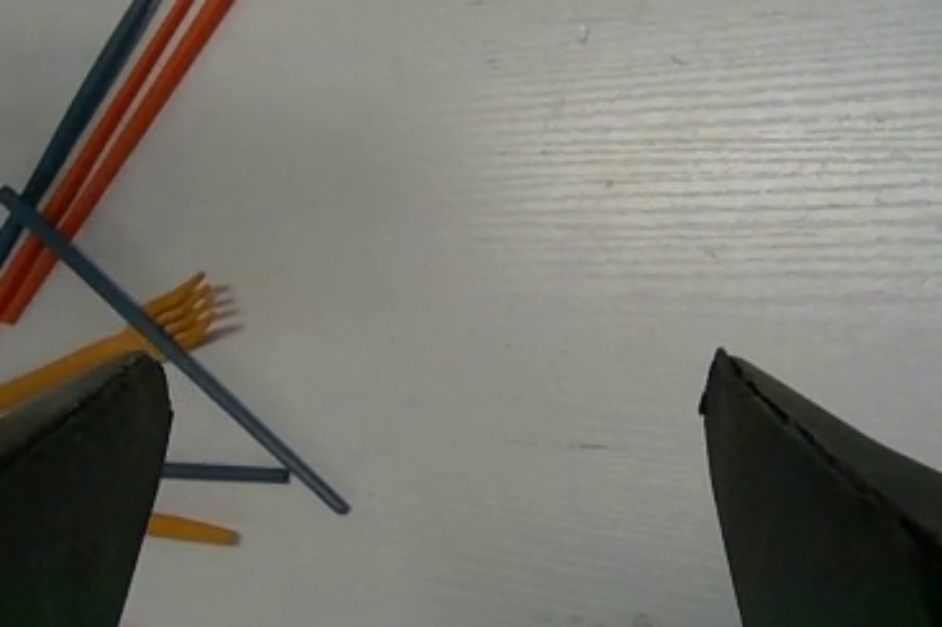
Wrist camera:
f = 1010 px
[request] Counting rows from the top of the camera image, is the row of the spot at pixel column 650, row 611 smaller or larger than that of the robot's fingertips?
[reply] The row number is larger for the spot at pixel column 650, row 611.
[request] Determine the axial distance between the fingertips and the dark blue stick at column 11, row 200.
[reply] That'd be 18.5 cm.
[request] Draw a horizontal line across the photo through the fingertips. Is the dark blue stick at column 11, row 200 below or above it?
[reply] In the photo, the dark blue stick at column 11, row 200 is above the fingertips.
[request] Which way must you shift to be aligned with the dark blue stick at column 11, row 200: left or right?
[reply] It's left for the dark blue stick at column 11, row 200.
